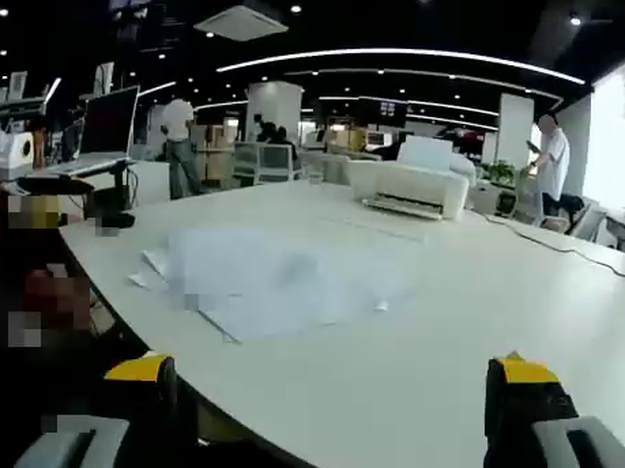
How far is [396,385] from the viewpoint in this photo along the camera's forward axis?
8.95 inches

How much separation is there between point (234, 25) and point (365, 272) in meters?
3.648

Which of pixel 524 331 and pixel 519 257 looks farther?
pixel 519 257

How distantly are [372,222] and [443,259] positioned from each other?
0.851ft

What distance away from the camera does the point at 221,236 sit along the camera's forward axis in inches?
22.44

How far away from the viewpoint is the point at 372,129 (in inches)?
131.24

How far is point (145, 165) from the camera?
1.921 meters

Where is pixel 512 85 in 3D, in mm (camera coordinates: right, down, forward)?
(3621, -2762, 3779)

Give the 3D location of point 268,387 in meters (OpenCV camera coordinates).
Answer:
(-0.039, 0.132, 0.222)

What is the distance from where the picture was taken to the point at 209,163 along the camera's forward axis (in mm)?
5063

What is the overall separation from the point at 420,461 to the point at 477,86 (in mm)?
6082

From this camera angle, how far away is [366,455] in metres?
0.158

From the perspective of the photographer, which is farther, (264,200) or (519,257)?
(264,200)

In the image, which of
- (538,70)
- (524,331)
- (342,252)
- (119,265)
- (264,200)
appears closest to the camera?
(524,331)

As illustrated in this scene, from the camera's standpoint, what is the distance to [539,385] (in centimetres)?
6.2

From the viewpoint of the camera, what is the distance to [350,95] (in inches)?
190.35

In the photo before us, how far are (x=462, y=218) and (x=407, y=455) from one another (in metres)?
0.916
